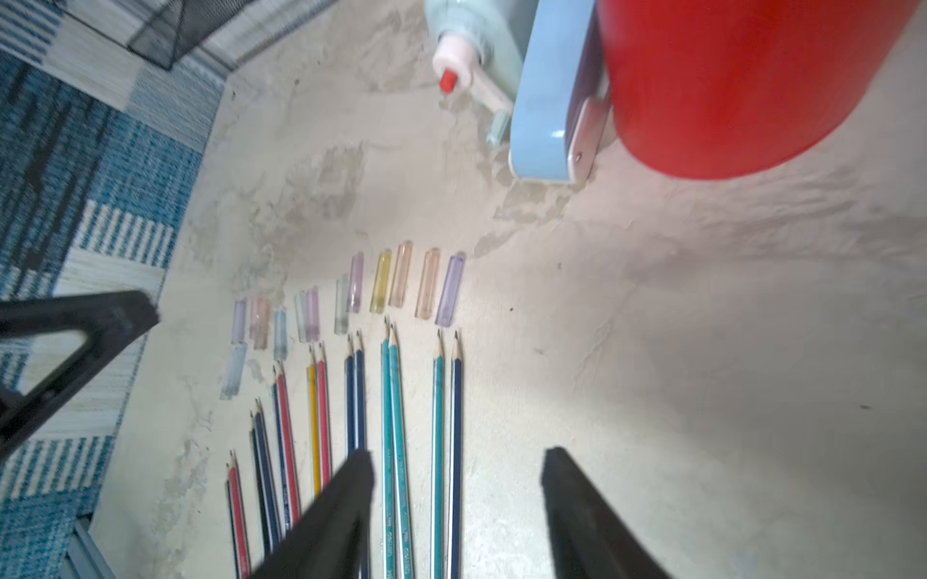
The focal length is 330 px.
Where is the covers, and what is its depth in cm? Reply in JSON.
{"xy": [401, 281], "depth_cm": 26.5}
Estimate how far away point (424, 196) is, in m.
0.273
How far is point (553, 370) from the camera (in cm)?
19.0
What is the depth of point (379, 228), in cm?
29.3
